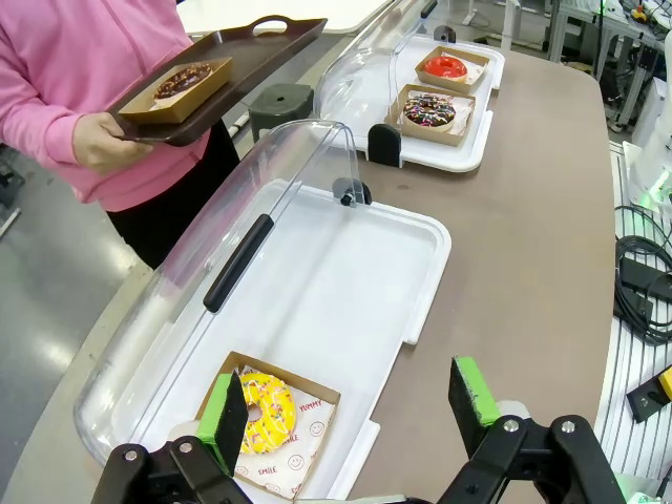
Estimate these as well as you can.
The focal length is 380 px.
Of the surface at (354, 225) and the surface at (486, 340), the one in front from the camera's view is the surface at (486, 340).
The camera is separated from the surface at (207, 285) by 297 millimeters.
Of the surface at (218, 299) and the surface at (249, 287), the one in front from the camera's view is the surface at (218, 299).
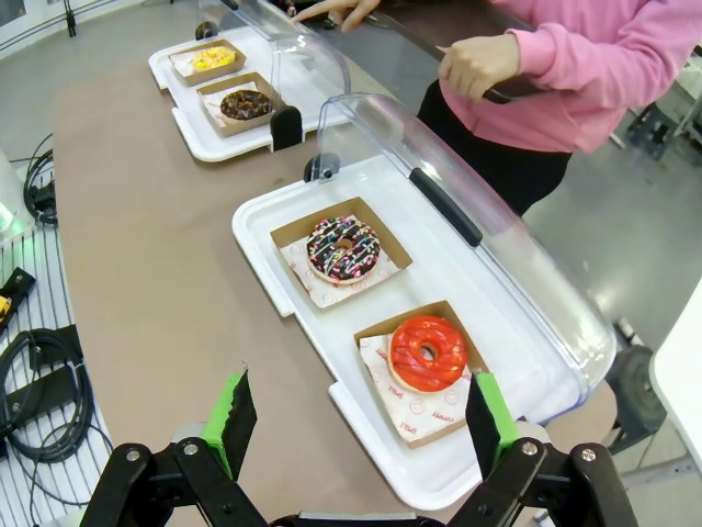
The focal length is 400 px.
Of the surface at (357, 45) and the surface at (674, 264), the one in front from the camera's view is the surface at (674, 264).
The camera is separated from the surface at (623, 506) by 61 millimeters.
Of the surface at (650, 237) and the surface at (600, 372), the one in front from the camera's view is the surface at (600, 372).
